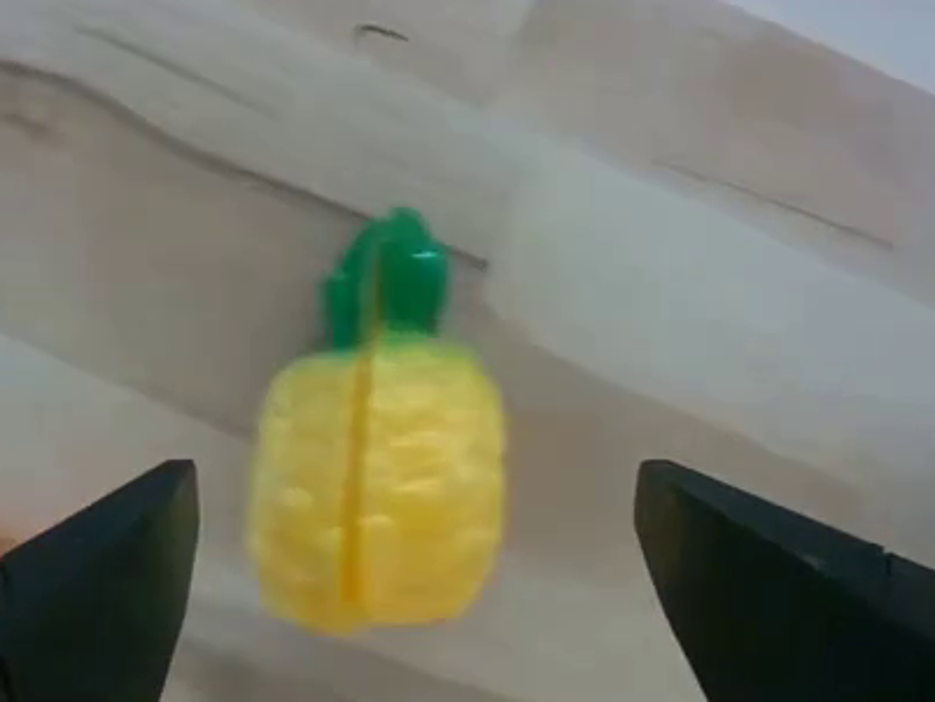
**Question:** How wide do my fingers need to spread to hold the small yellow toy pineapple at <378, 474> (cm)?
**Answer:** I'd put it at 4.3cm.

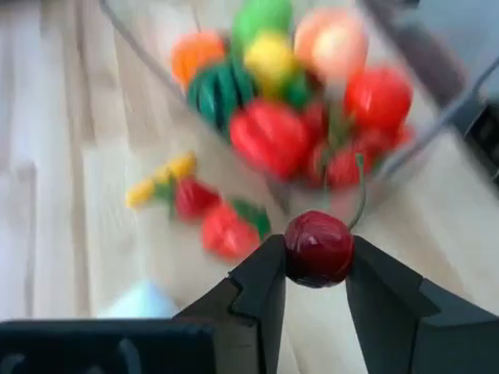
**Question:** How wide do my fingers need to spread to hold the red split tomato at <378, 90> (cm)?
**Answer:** I'd put it at 5.1cm.

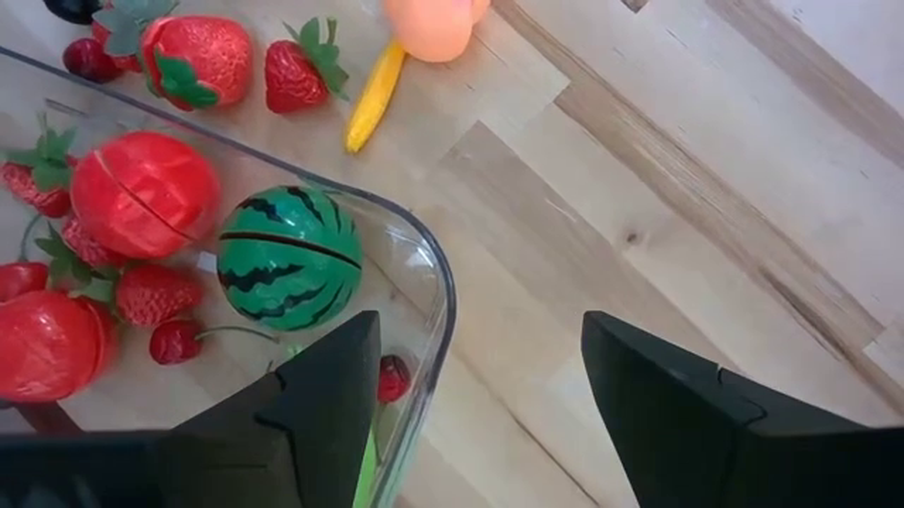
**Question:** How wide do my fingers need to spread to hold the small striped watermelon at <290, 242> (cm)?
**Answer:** I'd put it at 5.7cm.

